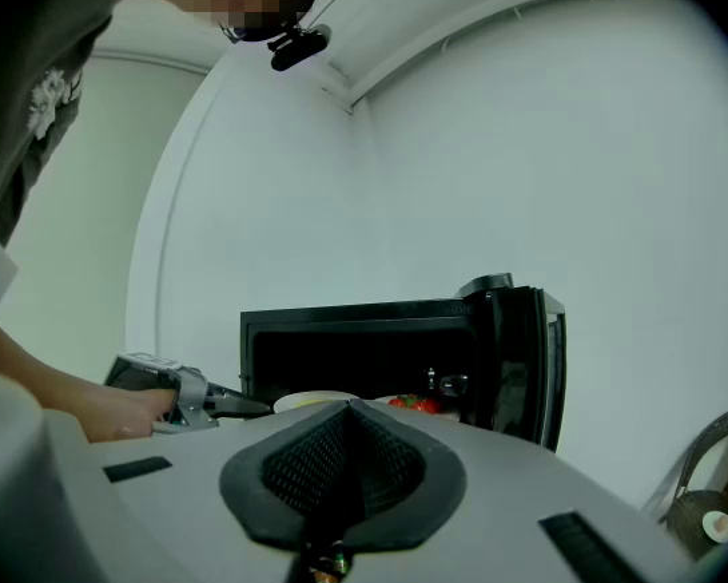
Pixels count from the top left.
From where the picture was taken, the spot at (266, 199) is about 0.744 m away.
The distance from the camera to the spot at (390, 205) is 1.068 m.
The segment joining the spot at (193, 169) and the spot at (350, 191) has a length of 0.784 m.
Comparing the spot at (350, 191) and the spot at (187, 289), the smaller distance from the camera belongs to the spot at (187, 289).
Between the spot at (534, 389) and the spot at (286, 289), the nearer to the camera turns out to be the spot at (534, 389).
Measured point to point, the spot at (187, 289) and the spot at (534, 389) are 0.813 m apart.
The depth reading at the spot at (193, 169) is 0.540 m.
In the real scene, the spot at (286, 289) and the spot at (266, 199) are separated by 0.382 m, point to point.
